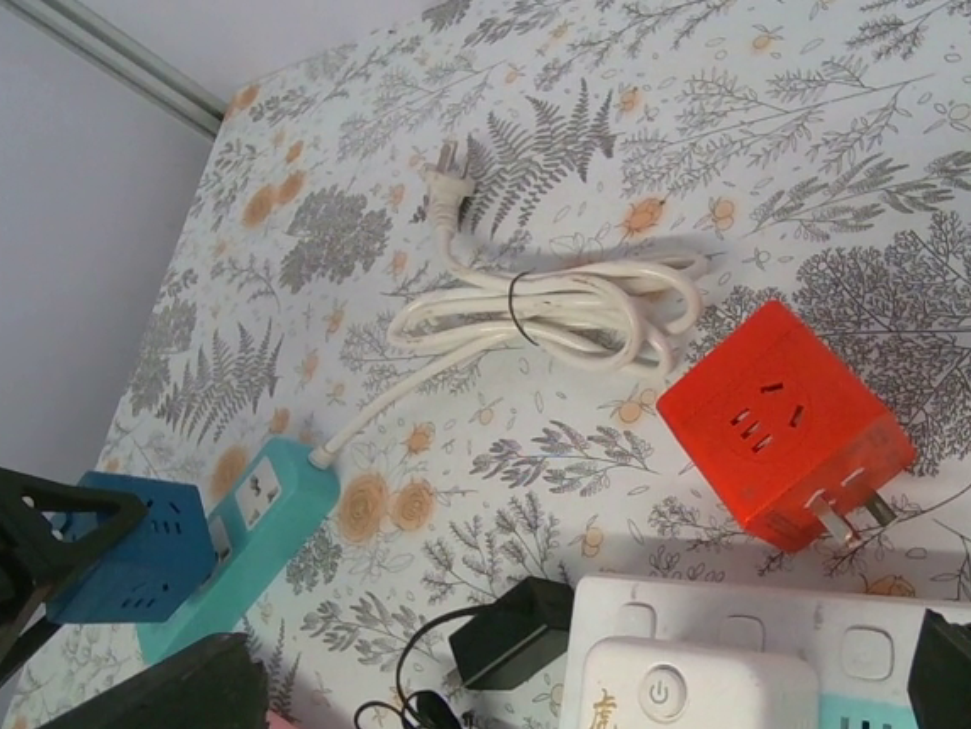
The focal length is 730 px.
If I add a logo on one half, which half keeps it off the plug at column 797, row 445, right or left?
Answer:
left
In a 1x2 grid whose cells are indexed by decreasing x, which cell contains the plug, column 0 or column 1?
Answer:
column 0
